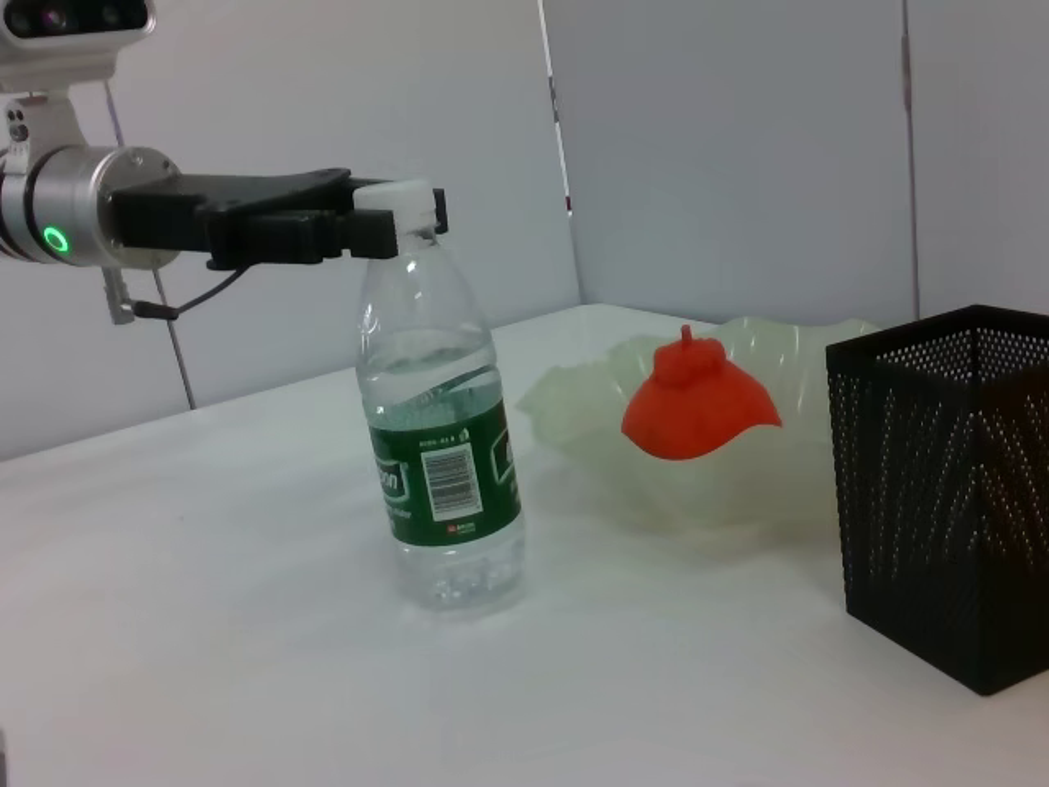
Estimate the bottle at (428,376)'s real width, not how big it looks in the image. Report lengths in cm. Maybe 5.8 centimeters.
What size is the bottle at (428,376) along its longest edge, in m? close to 0.177 meters
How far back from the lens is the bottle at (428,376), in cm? Roughly 39.9 centimeters.
